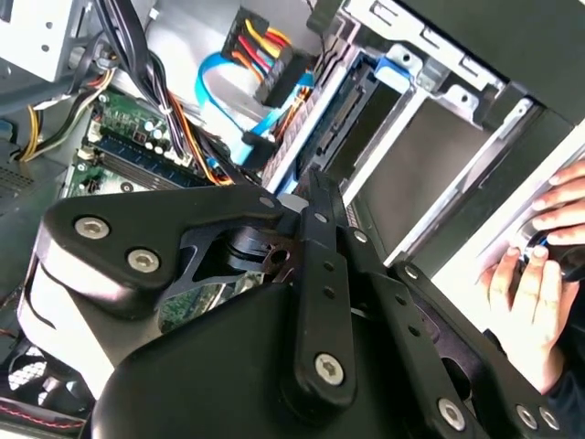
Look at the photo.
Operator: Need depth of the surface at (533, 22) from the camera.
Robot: approx. 14.5cm
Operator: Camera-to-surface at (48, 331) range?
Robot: approx. 7.6cm
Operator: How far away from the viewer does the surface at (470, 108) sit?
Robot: approx. 17.4cm
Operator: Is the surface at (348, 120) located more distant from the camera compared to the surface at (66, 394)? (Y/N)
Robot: N
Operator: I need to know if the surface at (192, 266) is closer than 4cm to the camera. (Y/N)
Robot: N
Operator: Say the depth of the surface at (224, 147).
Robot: approx. 29.0cm
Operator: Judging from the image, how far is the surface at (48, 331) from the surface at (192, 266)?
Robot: approx. 3.5cm
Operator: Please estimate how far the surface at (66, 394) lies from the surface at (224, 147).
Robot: approx. 25.4cm
